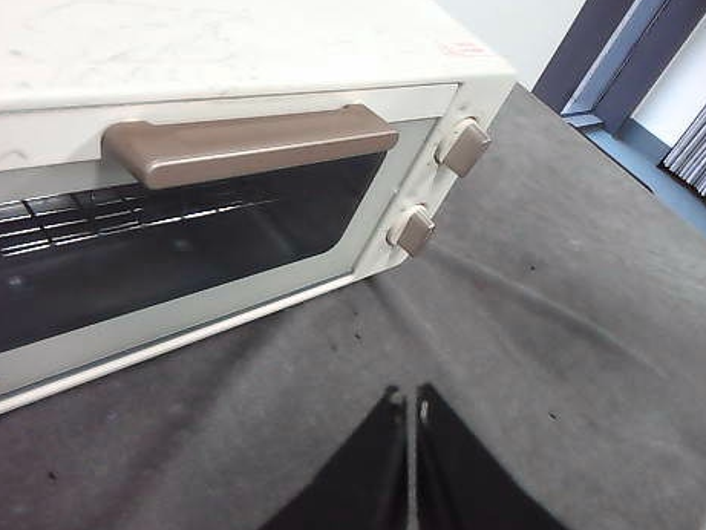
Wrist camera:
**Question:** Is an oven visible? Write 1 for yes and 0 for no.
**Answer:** 1

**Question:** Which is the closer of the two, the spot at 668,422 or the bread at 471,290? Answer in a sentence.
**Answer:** I can't tell, because I don't see any bread.

